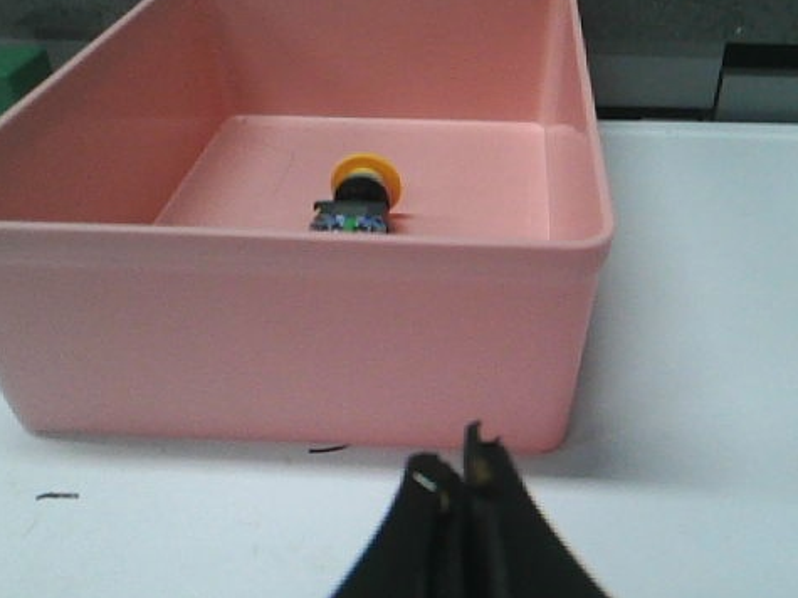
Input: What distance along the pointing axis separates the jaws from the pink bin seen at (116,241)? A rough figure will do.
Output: approximately 0.16 m
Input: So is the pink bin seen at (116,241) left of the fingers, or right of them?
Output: left
